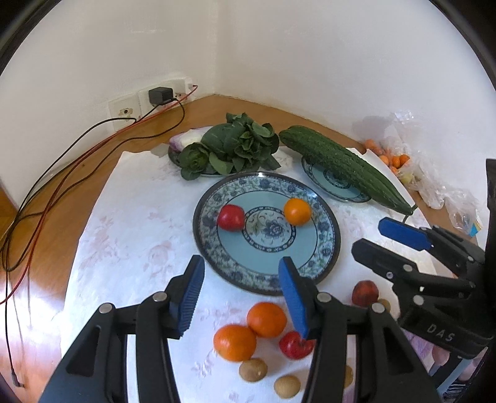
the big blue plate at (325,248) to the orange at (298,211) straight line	2.2 inches
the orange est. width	1.4 inches
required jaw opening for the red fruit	1.1 inches
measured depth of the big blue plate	8.1 inches
